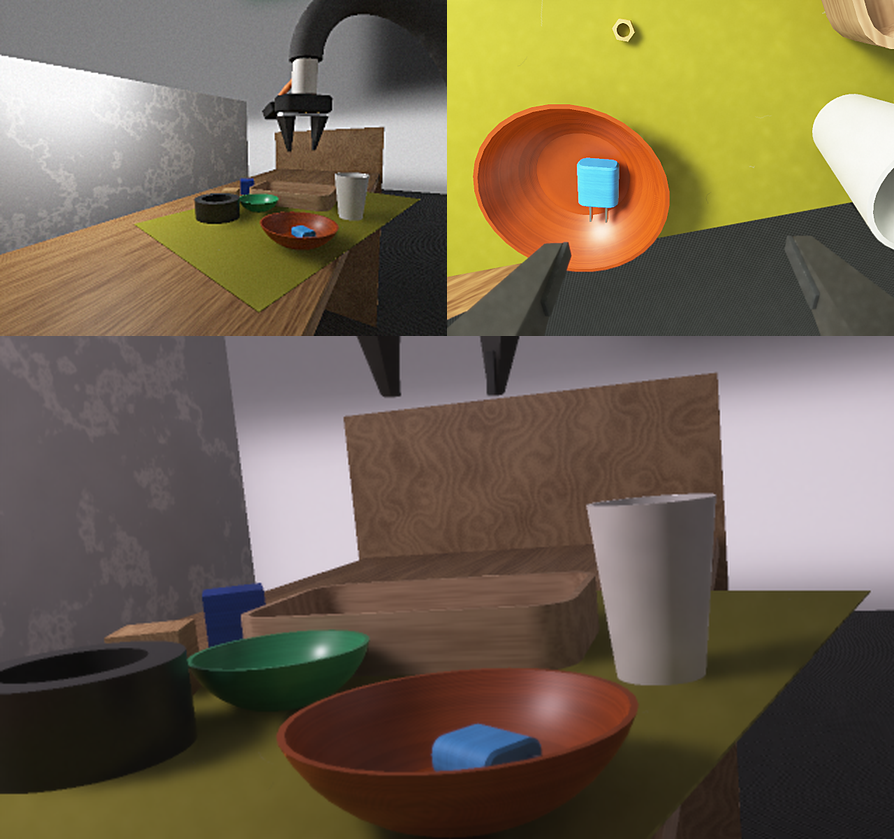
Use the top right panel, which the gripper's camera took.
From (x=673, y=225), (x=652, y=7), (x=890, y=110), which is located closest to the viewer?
(x=890, y=110)

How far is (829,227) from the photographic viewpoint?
1.312 meters

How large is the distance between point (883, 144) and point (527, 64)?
22.7 centimetres

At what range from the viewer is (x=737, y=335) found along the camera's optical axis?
159.1cm

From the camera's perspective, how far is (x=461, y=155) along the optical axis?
268mm

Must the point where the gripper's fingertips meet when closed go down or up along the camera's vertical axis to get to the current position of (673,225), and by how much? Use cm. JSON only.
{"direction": "down", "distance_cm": 2.7}

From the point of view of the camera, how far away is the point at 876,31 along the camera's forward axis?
18.9 centimetres

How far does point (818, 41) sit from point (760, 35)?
0.041 metres

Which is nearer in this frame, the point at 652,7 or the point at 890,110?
the point at 890,110

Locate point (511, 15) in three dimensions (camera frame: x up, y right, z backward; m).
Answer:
(0.101, -0.105, -0.223)

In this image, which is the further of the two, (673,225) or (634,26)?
(673,225)

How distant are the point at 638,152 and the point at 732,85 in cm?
8.4

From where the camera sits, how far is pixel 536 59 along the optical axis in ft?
0.773

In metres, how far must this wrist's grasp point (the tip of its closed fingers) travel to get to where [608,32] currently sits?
0.176

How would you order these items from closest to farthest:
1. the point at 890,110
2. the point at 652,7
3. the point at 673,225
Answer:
1. the point at 890,110
2. the point at 652,7
3. the point at 673,225

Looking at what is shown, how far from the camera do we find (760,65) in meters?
0.238

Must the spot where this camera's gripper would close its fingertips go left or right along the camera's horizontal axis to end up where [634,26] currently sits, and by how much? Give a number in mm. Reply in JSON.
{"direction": "left", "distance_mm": 26}

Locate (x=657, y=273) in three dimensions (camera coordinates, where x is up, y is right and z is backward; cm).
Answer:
(-44.0, -5.4, -141.6)

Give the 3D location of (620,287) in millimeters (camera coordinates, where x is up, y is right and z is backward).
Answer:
(-511, -214, -1451)

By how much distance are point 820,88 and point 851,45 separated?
0.109 feet

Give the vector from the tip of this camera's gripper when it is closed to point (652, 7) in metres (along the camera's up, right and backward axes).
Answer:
(0.128, -0.014, -0.120)

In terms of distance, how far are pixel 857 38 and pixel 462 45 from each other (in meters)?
0.258

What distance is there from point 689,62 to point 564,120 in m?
0.098

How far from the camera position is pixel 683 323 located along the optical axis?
1.554 meters

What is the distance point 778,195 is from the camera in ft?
0.937

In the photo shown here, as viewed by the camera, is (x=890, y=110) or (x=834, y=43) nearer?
(x=890, y=110)

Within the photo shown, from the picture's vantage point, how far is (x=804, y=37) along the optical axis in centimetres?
22.9
